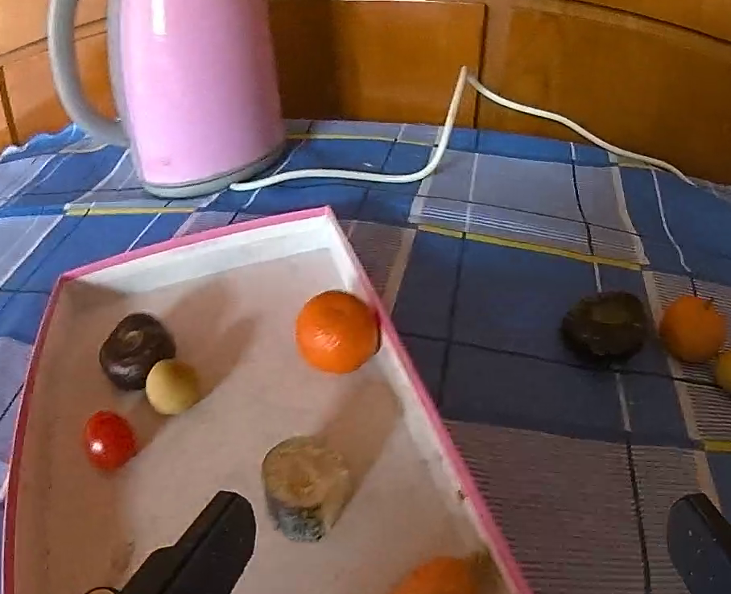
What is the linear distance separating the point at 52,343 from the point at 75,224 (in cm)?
20.1

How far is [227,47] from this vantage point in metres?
0.354

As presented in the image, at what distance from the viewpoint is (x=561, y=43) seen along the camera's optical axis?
0.440 meters

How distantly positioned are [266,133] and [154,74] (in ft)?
0.388

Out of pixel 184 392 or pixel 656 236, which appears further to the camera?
pixel 656 236

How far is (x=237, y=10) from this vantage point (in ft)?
1.132

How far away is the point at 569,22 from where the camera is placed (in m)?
0.424

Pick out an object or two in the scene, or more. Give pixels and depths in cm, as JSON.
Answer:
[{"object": "dark round fruit", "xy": [136, 348], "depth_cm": 23.3}, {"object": "pink-rimmed tray", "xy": [236, 379], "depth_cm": 24.3}, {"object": "cherry tomato", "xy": [110, 439], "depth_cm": 19.6}, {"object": "pink electric kettle", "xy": [191, 55], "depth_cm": 34.3}]

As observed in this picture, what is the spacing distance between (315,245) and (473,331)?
118 millimetres

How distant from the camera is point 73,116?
352 mm

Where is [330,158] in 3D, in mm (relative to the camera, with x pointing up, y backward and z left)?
(127, -447, 35)

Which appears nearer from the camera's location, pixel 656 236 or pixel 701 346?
pixel 701 346

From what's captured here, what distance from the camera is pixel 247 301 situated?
11.40 inches

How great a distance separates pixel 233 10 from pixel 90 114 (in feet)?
0.482

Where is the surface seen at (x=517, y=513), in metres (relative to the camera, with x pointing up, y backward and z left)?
(-0.089, -0.182, -0.060)

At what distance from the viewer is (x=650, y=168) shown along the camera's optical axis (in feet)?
1.358

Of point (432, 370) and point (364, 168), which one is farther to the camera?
point (364, 168)

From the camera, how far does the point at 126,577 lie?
162 millimetres
